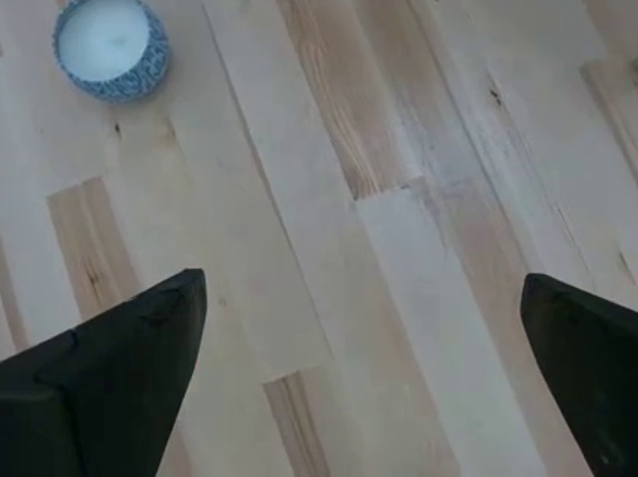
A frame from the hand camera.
### Is the blue-and-white candle cup more than 3.3 inches in width? (Y/N)
N

### What's the camera depth reading for the blue-and-white candle cup?
Approx. 11.0 inches

